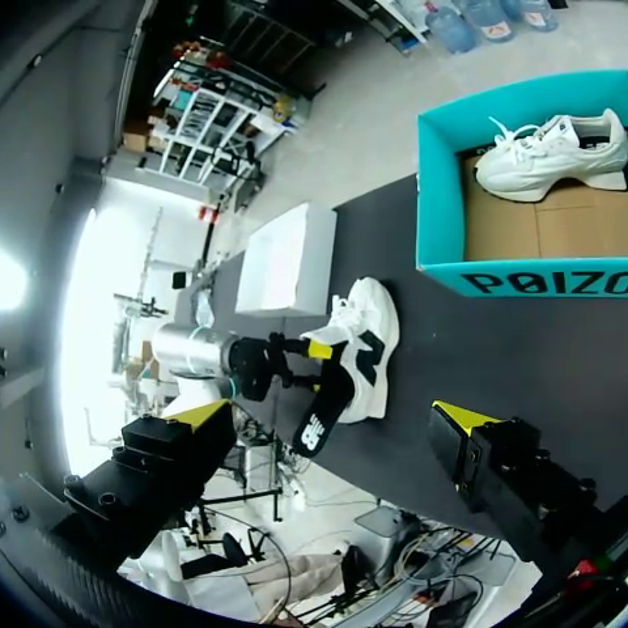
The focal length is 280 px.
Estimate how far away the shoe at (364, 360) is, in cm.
54.6
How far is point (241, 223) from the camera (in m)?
3.727
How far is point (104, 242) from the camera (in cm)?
337.4
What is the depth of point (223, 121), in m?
3.376
